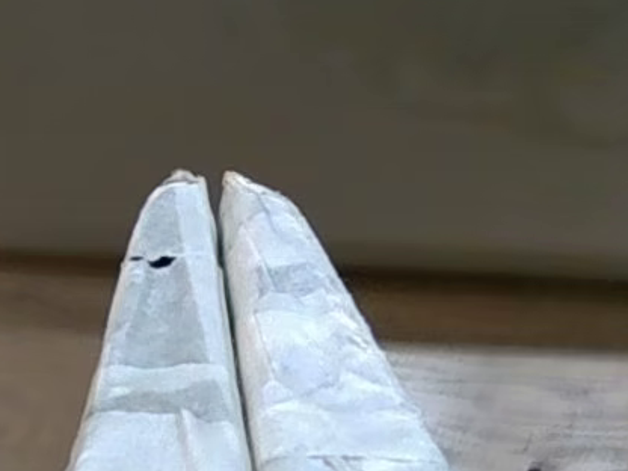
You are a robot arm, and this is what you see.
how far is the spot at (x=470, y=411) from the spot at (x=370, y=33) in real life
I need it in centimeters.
53.3 centimeters
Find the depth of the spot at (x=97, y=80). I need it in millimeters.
550 millimeters
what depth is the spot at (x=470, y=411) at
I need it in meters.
0.962 meters
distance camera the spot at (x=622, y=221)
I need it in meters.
0.791 meters
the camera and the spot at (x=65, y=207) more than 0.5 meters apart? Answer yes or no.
Yes
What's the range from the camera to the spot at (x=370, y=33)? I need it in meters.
0.514 meters
